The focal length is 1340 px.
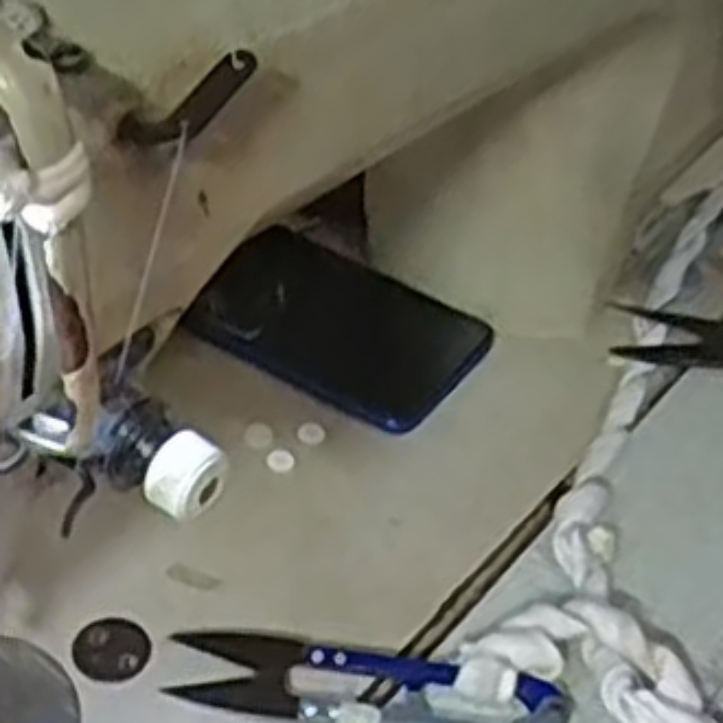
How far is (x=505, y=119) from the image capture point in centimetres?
48.8

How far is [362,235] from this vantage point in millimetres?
587

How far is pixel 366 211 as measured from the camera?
1.902ft

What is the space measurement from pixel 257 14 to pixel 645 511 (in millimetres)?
258

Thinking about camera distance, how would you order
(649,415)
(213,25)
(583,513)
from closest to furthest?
(213,25)
(583,513)
(649,415)

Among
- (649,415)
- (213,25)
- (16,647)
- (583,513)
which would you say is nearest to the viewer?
(213,25)

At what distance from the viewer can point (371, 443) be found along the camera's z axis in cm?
49.9

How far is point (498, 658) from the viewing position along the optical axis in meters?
0.418

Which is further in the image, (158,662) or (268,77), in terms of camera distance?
(158,662)

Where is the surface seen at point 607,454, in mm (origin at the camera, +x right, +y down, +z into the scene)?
(89, 34, 504)

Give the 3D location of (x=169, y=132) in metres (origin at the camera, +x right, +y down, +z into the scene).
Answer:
(-0.039, -0.047, 0.270)

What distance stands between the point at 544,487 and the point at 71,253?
0.942 ft

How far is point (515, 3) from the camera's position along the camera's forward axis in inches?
15.10

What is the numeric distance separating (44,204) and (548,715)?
252 mm

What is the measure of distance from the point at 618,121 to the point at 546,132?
31 mm

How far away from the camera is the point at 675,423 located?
20.66 inches

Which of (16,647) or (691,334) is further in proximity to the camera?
(691,334)

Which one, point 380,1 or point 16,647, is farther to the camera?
point 16,647

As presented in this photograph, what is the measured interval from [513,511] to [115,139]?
26.1 centimetres

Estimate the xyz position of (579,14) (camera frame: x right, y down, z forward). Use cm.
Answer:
(6.8, -10.9, 42.8)

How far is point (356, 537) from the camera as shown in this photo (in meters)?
0.472

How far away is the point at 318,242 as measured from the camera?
0.588m

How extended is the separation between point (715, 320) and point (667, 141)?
0.086 meters
